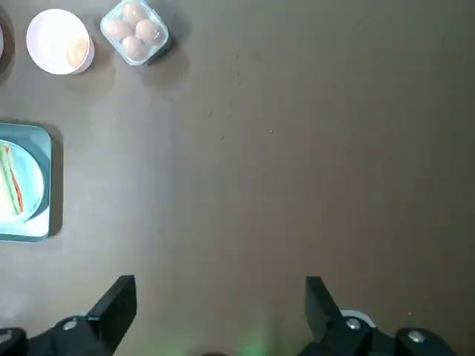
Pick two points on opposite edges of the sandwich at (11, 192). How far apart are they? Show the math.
Physical span ~ 12.8 cm
Opposite edges: (11, 154), (11, 216)
Span in pixels = 216 - 154 = 62 px
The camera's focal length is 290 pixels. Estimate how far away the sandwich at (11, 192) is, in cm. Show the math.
Depth = focal length * physical span / span in pixels = 290 * 12.8 / 62 = 59.9 cm
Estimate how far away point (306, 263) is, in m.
0.64
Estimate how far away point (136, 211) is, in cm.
62.5
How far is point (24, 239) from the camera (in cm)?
61.8
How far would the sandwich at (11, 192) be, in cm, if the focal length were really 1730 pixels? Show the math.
Depth = focal length * physical span / span in pixels = 1730 * 12.8 / 62 = 357.2 cm
